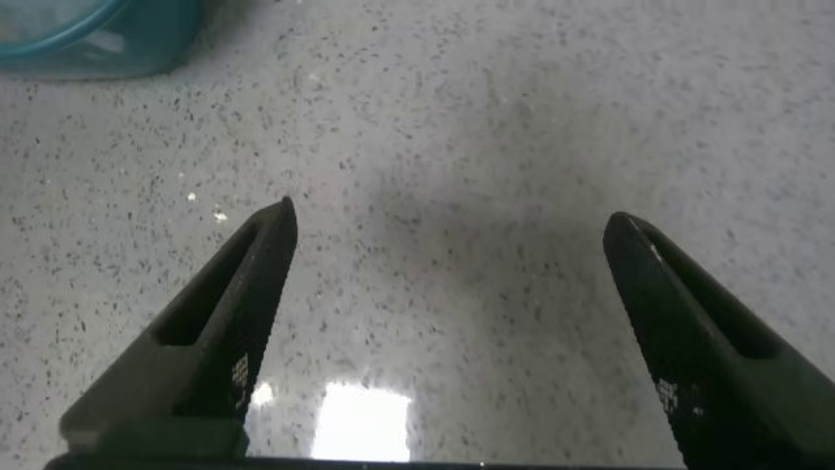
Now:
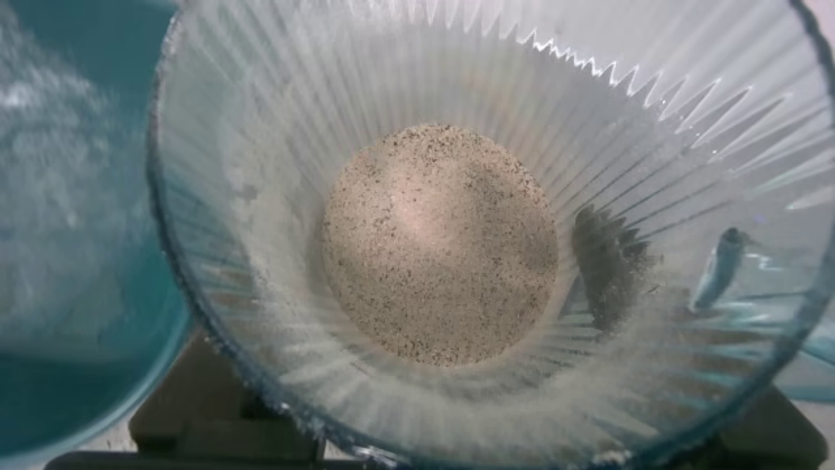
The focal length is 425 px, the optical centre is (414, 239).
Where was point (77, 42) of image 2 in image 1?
out of view
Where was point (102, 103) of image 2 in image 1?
out of view
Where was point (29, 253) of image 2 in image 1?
out of view
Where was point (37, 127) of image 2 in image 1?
out of view
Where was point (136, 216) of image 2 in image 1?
out of view
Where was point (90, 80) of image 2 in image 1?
out of view
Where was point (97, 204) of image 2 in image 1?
out of view
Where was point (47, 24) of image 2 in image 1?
out of view
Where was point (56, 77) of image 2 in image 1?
out of view
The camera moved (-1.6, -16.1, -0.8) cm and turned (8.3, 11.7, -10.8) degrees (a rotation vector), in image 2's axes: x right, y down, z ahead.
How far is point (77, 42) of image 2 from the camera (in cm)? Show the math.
Match in image 1: out of view, so can't triangulate
Estimated depth: about 23.0 cm
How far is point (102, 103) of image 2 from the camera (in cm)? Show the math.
Match in image 1: out of view, so can't triangulate
Estimated depth: about 25.7 cm
